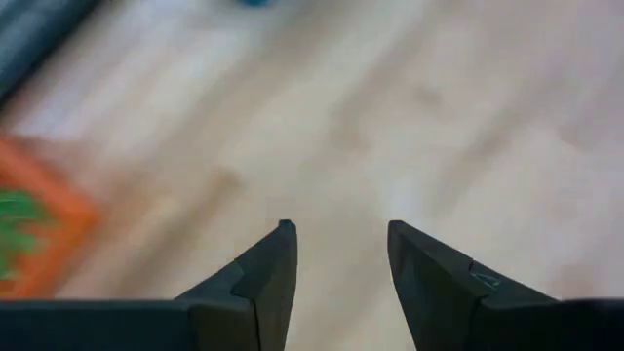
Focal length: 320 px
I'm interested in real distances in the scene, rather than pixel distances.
If I drew a straight line from point (226, 36) to point (81, 97), how long would it be? Tell me briefly. About 0.143 metres.
Tell me how far it is between point (534, 99) and point (530, 41). Tell me briefly. Best guess: 0.053 metres.
Any idea how far point (449, 234) is from point (291, 154)? Tell me briefly. Around 0.149 metres, point to point.
